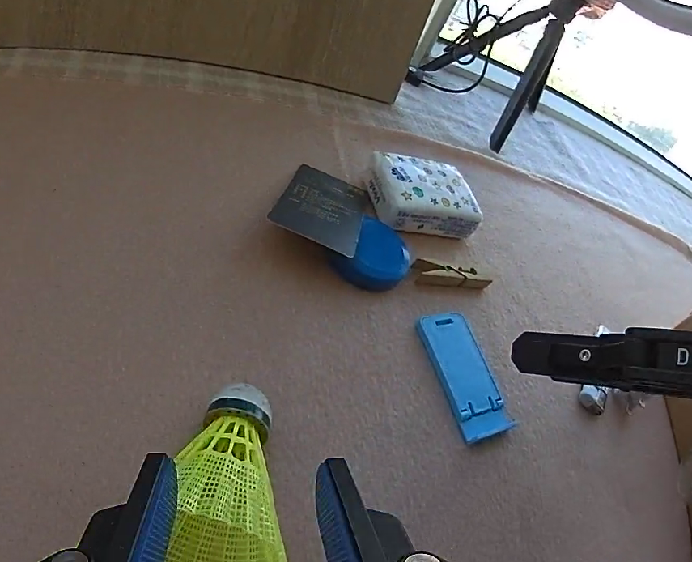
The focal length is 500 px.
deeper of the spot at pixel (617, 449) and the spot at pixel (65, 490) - The spot at pixel (617, 449)
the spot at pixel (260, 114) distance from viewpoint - 356 millimeters
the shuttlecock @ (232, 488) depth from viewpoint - 150 millimeters
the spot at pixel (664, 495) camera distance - 300 millimeters
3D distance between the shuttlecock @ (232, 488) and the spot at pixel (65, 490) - 73 millimeters
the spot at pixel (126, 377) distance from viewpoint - 199 millimeters
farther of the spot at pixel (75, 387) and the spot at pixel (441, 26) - The spot at pixel (441, 26)
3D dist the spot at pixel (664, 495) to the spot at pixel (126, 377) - 377 millimeters
